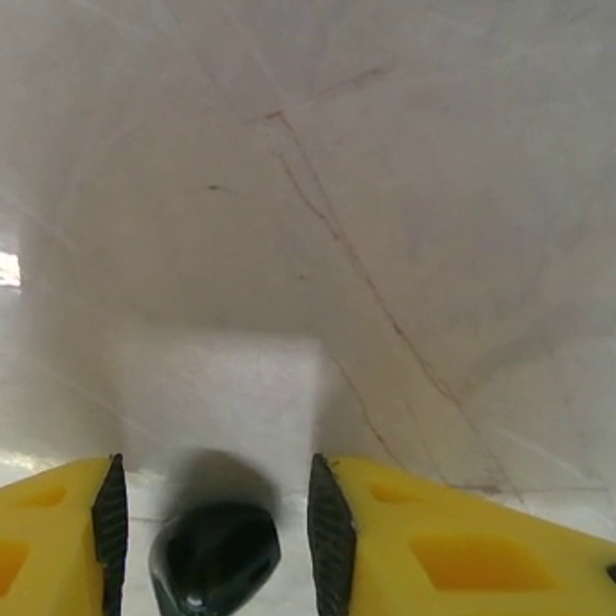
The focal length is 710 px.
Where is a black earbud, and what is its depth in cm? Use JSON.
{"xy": [215, 553], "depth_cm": 9.1}
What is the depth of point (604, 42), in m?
0.066
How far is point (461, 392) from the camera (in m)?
0.086
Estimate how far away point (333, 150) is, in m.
0.073
